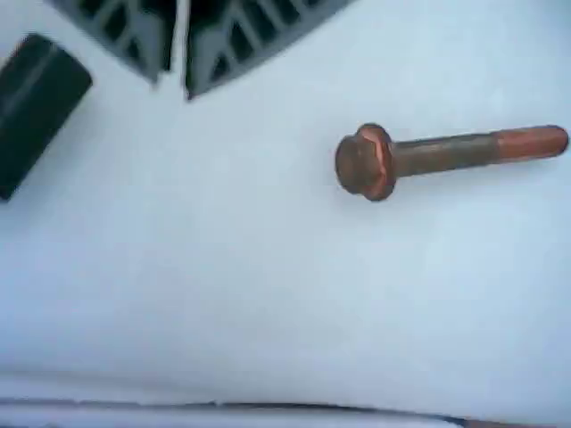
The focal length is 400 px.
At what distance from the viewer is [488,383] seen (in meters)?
0.216

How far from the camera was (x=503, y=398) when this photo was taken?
0.214 metres

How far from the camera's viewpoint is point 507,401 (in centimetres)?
21.4

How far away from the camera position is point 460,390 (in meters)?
0.219

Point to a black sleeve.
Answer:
(36, 103)

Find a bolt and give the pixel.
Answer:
(446,156)

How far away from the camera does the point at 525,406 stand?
212mm
